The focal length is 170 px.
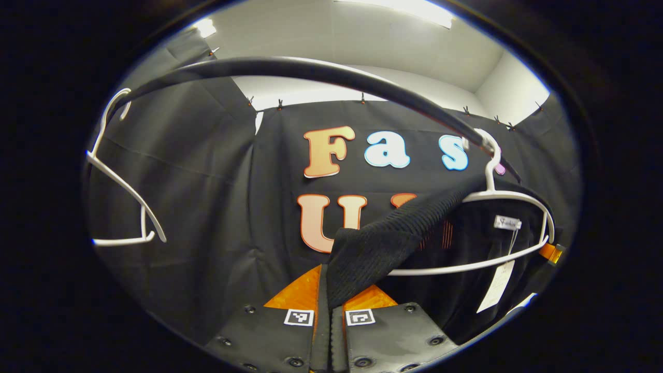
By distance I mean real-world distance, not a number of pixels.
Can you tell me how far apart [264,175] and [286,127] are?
37.8cm

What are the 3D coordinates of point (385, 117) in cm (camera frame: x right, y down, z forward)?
(33.6, -49.1, 87.6)

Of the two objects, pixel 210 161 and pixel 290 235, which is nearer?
pixel 210 161

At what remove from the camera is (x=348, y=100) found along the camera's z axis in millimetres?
988

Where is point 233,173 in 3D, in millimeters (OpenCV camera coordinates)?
(-478, -91, 723)

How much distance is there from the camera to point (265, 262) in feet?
2.45

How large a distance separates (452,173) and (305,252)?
33.49 inches

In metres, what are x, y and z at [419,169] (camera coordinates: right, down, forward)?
(0.431, -0.108, 0.709)

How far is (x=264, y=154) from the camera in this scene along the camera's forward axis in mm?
894

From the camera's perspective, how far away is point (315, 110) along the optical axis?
0.98 metres

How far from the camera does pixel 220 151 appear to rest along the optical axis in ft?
2.04

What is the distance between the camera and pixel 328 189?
2.560 ft

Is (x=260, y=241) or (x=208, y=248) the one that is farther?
(x=260, y=241)

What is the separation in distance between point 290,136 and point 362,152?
0.44 meters

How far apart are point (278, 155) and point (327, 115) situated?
41.5 centimetres

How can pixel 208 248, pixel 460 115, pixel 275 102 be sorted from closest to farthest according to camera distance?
pixel 208 248 < pixel 460 115 < pixel 275 102

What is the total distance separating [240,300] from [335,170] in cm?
91.2

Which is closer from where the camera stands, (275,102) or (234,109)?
(234,109)

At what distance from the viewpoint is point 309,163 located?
84.3 cm

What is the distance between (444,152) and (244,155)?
1.07m

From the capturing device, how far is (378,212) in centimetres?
68.7

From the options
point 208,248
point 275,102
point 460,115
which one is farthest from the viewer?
point 275,102

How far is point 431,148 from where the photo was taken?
0.73 metres
